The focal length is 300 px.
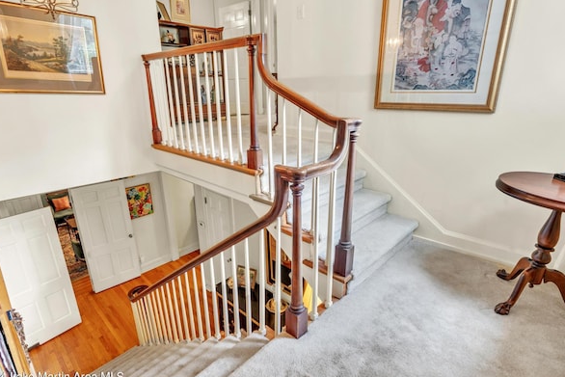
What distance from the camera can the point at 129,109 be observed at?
11.0 feet

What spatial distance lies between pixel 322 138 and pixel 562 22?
2003mm

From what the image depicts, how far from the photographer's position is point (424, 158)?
2552 mm

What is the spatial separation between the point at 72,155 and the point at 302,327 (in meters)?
2.97

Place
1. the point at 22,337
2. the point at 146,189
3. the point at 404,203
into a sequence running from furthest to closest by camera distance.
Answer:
the point at 146,189 → the point at 404,203 → the point at 22,337

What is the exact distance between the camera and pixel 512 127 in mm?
2108

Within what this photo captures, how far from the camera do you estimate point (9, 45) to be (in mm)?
2584

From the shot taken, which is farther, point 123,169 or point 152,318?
point 123,169

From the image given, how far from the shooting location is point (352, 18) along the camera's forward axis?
272 cm

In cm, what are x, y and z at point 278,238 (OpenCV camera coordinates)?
(-2, 25, 148)

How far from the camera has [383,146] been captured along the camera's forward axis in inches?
109

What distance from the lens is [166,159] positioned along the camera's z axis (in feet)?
11.0

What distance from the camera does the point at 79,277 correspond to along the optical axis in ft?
18.0

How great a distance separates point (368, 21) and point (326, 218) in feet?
5.82

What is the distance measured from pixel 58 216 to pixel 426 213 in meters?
7.67

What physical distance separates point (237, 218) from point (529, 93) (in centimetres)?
396

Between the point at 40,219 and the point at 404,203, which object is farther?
the point at 40,219

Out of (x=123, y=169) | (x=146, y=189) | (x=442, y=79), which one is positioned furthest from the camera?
(x=146, y=189)

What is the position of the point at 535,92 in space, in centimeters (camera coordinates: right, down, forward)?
(167, -64, 199)

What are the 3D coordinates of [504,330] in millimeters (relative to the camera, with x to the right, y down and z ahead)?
(1213, 774, 1639)

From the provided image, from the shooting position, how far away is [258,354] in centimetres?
144

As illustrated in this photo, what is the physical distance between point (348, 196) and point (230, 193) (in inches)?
46.8
